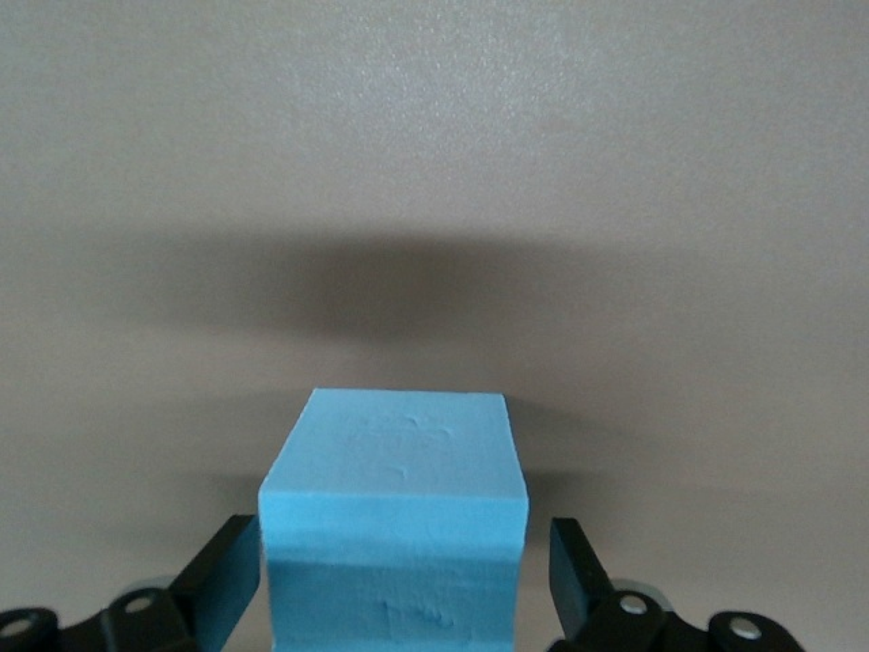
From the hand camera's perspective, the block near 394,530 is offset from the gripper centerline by 2.3 cm up.
